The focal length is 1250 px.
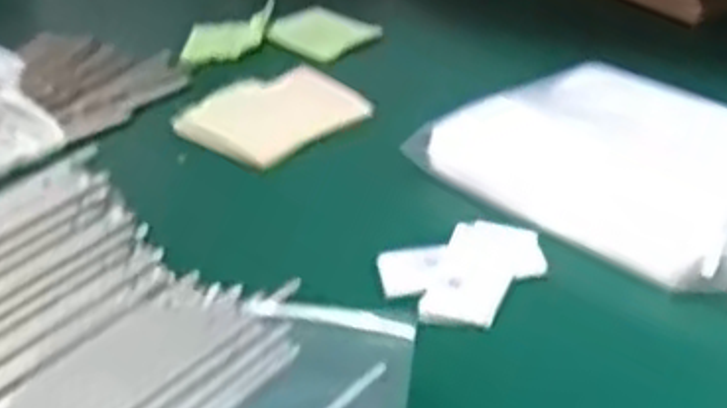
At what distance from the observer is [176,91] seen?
100.4 cm

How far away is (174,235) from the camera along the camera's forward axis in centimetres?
80.8

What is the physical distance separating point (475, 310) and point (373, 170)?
7.36 inches

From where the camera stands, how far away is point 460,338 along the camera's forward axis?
69.2 centimetres

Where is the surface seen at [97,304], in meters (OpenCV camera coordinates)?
(-0.152, 0.057, 0.726)

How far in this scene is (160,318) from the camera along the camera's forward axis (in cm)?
71.4

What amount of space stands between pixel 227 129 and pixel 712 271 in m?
0.38

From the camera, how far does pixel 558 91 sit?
884 millimetres

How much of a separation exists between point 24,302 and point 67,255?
3.9 cm

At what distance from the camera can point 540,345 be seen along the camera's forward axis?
0.68m

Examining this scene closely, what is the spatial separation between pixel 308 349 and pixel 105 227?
14.8 cm

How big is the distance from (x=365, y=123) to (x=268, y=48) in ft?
0.57

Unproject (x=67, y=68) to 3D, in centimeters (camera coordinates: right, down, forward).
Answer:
(-23.9, -11.0, 101.4)

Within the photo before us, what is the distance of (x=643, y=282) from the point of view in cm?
71.9

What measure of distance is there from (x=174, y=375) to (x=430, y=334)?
0.459 ft

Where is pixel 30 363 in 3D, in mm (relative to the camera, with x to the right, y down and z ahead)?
(-178, 85, 683)

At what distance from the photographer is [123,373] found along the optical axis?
674 mm

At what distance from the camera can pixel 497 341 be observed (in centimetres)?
68.5
